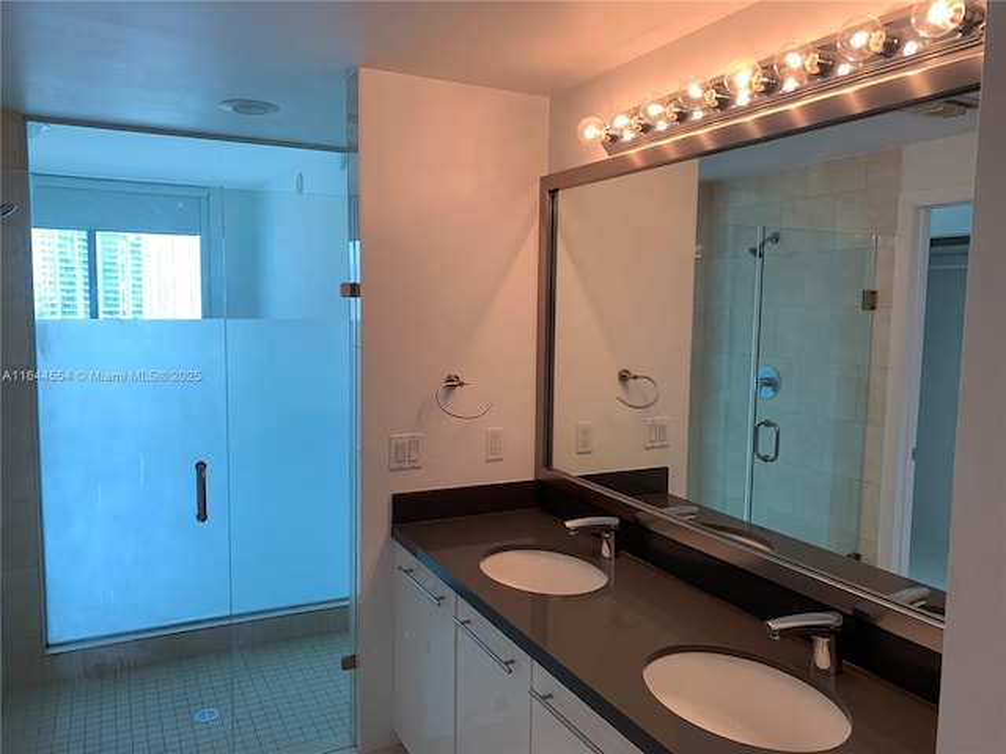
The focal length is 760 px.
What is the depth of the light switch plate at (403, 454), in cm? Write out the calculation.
Edges: (405, 433), (405, 469)
Physical span ≈ 12.1 cm
Apparent span = 469 - 433 = 36 px
Distance = focal length * physical span / apparent span = 760 * 12.1 / 36 = 255.4 cm
